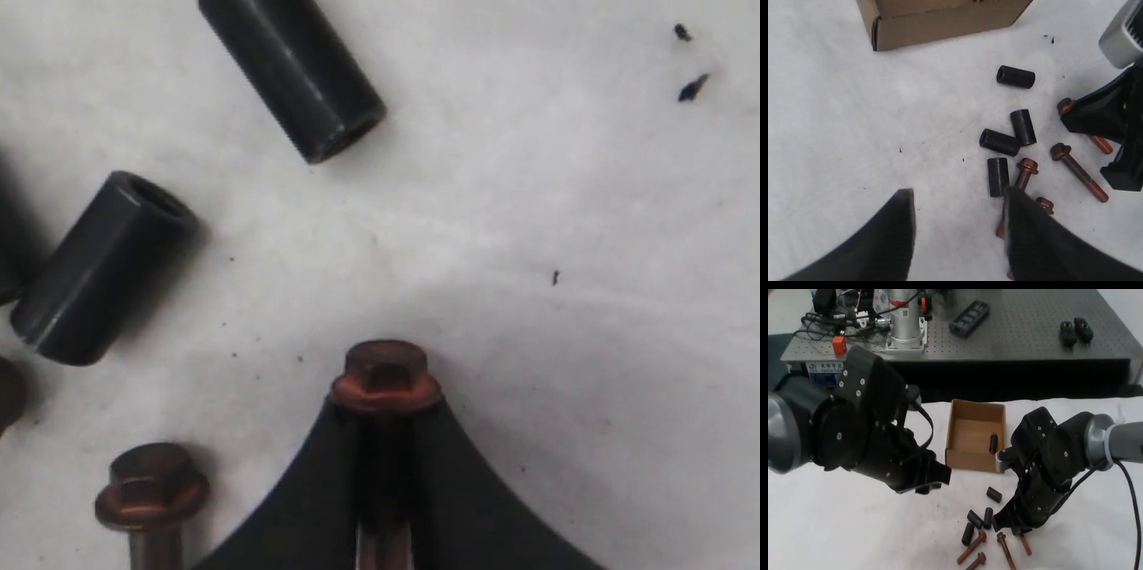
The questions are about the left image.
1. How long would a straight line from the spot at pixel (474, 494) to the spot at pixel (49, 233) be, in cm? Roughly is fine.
Around 9 cm, point to point.
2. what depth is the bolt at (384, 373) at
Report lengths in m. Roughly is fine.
0.10 m.
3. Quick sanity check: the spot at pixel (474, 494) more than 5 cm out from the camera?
yep
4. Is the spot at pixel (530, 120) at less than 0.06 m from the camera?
nope
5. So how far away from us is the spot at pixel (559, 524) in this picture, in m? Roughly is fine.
Its depth is about 0.12 m.
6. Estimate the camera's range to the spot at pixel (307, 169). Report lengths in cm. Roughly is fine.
The camera is 11 cm from the spot at pixel (307, 169).
